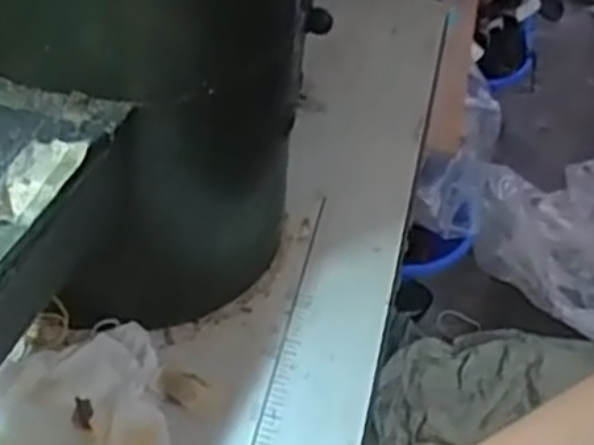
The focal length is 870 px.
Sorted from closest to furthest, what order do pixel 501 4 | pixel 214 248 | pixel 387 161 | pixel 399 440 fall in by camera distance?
1. pixel 214 248
2. pixel 387 161
3. pixel 399 440
4. pixel 501 4

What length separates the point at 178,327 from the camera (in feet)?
1.886

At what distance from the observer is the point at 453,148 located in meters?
1.507

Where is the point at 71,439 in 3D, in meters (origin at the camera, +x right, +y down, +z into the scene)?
(-0.131, 0.127, 0.498)

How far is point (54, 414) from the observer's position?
0.503m

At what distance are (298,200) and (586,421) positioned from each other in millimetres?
323

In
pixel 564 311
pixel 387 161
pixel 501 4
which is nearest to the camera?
pixel 387 161

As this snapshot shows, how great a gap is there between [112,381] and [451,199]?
990 millimetres

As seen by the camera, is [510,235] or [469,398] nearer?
[469,398]

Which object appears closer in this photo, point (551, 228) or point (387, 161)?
point (387, 161)

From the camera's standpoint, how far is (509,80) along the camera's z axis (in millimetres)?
1778

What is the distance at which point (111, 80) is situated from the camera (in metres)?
0.434

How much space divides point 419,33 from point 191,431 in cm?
46.9

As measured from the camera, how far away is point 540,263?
160.3cm

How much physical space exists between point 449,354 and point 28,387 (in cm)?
106.6

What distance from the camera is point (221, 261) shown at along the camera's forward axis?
601 mm

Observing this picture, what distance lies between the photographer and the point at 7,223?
37.7 cm

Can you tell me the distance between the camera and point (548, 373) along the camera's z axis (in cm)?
147.3

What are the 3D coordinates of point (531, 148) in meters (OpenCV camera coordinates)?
(0.486, -0.154, 1.859)

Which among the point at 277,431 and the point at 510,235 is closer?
the point at 277,431

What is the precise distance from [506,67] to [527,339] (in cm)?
56.9

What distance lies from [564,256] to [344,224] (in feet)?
3.485

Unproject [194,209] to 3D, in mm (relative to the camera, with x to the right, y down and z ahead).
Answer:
(-68, -8, 577)
